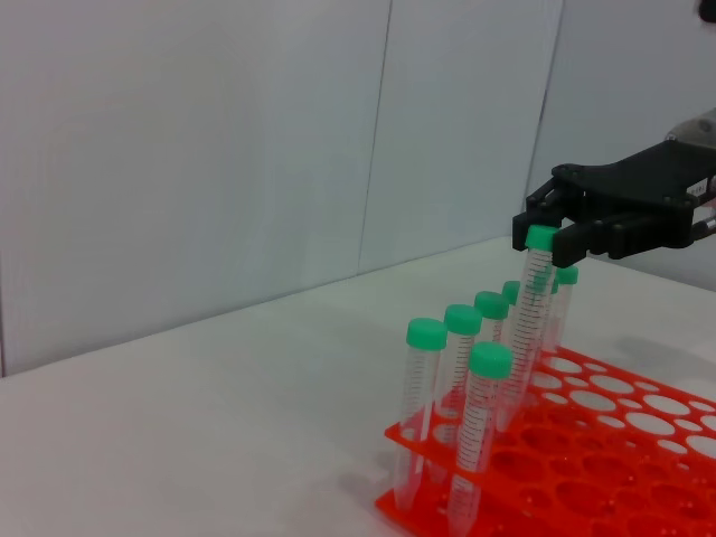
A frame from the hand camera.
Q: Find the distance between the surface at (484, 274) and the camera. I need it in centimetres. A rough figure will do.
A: 83 cm
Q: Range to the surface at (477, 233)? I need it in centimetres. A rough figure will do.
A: 95 cm
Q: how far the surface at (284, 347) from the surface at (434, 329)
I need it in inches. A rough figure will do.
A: 10 in
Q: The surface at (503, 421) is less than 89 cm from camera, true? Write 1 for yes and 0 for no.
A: 1
